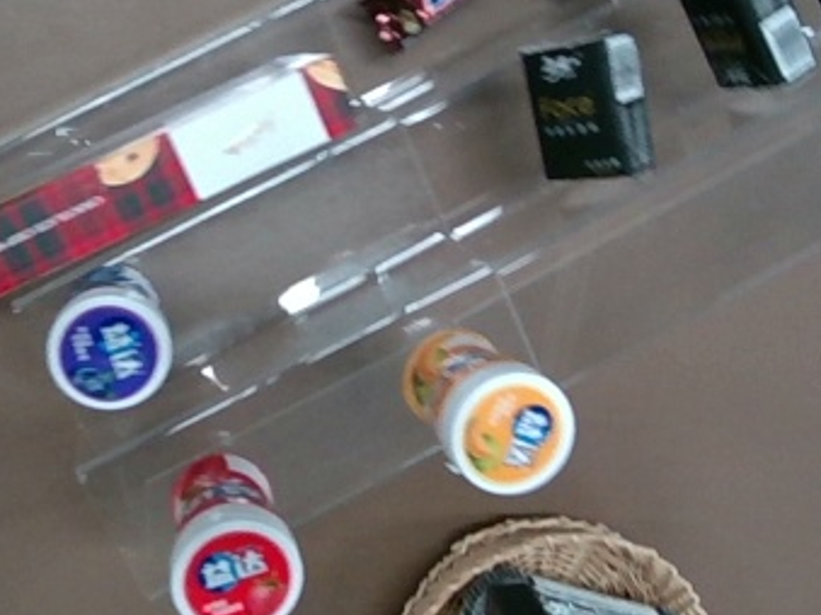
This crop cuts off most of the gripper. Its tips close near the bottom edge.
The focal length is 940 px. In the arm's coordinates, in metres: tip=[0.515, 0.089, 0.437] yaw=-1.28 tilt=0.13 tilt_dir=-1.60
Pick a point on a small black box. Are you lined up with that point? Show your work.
Small black box: at (584, 83)
Going straight down, the gripper lands at: (180, 241)
Offset right in the image: about 0.204 m
Offset up in the image: about 0.090 m
Image right, in the arm's axes = (cos(yaw), sin(yaw)) = (cos(-1.28), sin(-1.28)) = (0.287, -0.958)
Image up, in the arm's axes = (-sin(yaw), cos(yaw)) = (0.958, 0.287)
Move = offset right * image right + offset up * image up = 0.204 * (0.287, -0.958) + 0.090 * (0.958, 0.287) = (0.145, -0.170) m
New position = tip + move = (0.515, 0.089) + (0.145, -0.170) = (0.660, -0.081) m
Distance to move = sqrt(0.145^2 + (-0.170)^2) = 0.223 m
Lined up (within 0.02 m)? 0.223 >= 0.02, so no
